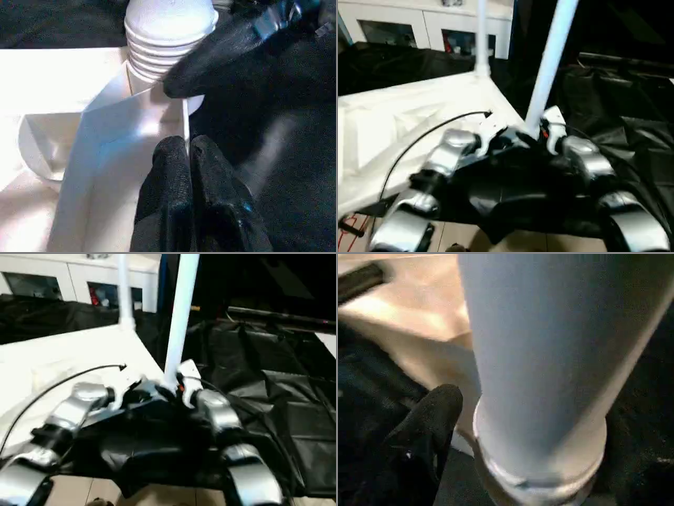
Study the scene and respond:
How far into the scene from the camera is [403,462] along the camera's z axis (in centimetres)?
6.5

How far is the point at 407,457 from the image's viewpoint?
0.215 ft
